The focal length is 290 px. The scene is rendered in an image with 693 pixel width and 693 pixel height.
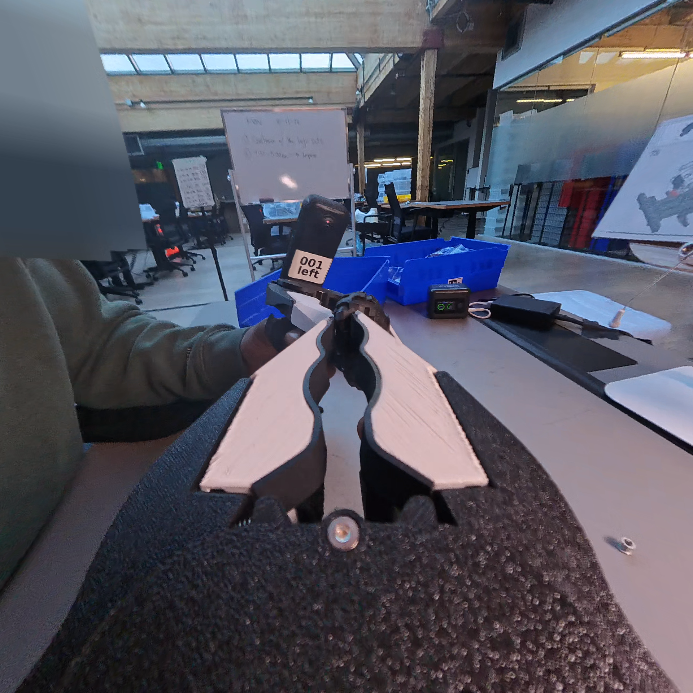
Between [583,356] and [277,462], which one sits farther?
[583,356]

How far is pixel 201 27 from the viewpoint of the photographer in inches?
153.59

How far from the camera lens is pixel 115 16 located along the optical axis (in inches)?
145.41

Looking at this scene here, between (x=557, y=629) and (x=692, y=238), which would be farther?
(x=692, y=238)

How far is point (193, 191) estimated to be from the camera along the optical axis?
2124 mm

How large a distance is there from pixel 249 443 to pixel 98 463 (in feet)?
1.11

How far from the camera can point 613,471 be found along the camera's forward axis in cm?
25.3

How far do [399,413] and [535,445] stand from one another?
10.80 inches

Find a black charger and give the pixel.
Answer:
(525,311)

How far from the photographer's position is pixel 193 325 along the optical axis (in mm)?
623

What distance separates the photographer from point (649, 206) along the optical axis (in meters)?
0.31

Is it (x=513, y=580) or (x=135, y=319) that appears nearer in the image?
(x=513, y=580)

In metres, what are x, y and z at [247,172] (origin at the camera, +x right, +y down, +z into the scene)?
(-0.748, -1.313, 2.196)

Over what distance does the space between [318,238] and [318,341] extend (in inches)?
7.72

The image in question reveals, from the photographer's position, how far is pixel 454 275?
0.66m

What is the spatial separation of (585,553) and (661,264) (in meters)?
0.39

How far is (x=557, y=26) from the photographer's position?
3.84 metres

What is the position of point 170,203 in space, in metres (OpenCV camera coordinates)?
(-2.589, -2.105, 4.277)
